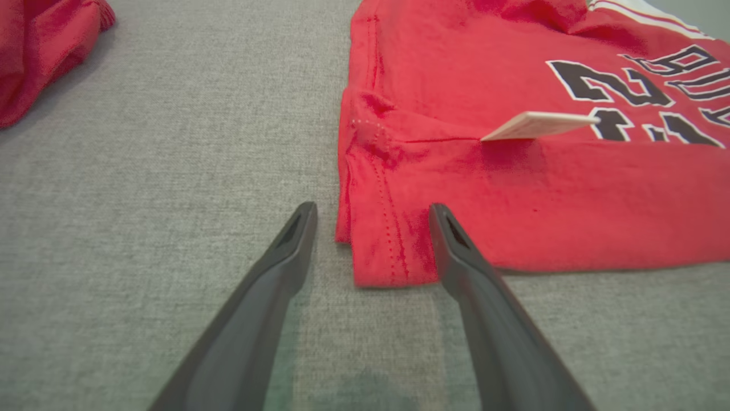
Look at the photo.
the point at (591, 21) z distance from camera: 22.0 cm.
the point at (98, 177) z distance from camera: 11.2 cm.
the point at (381, 30) z distance from camera: 17.3 cm.
the point at (259, 62) z distance from camera: 16.0 cm.
